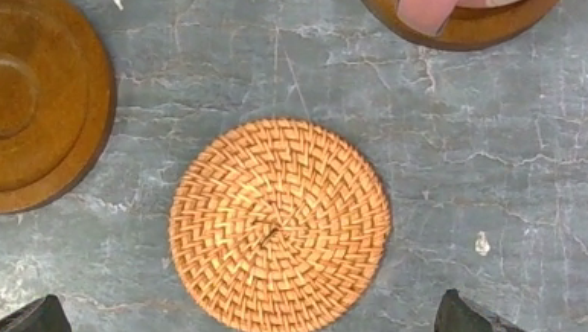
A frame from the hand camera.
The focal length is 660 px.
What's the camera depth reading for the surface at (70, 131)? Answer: 298 millimeters
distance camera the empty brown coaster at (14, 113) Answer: 304 millimeters
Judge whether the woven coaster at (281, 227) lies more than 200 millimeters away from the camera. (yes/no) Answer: yes
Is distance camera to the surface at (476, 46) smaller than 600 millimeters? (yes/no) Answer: yes
